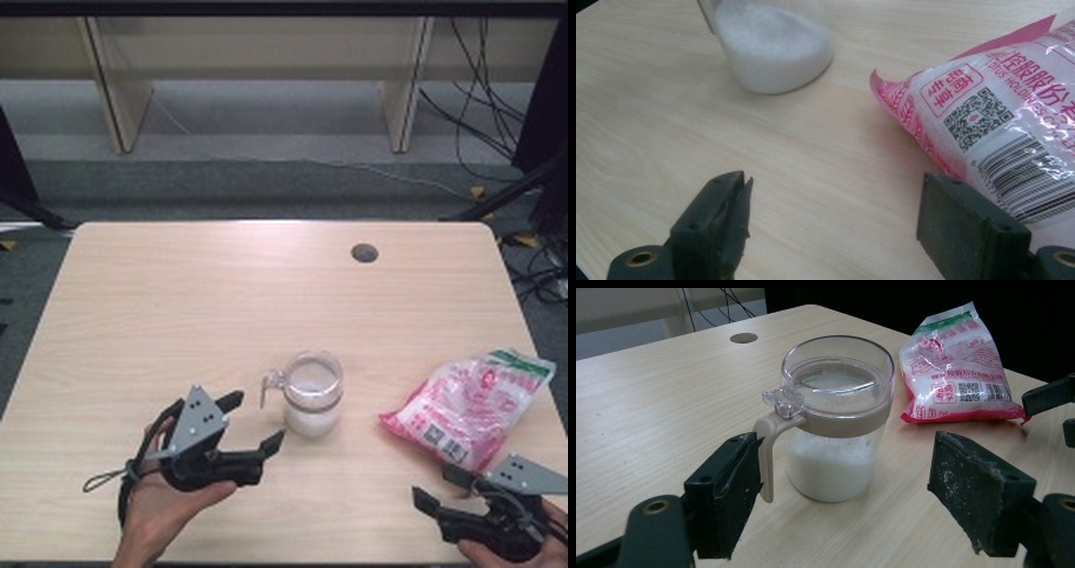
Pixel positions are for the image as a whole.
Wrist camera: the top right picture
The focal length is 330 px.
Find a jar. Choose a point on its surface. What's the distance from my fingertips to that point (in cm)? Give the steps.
Where the fingertips would meet: at (828, 190), depth ≈ 11.2 cm
Jar: at (774, 41), depth ≈ 21.2 cm
Ahead = object depth - fingertip depth = 21.2 - 11.2 = 10.0 cm
Right of the fingertips ≈ -2.6 cm
Down from the fingertips ≈ -9.0 cm
Total distance = sqrt(ahead^2 + right^2 + down^2) = sqrt(10.0^2 + (-2.6)^2 + (-9.0)^2) = 13.7 cm
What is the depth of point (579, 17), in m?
0.49
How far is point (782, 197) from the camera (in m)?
0.18
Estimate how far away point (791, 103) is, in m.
0.23
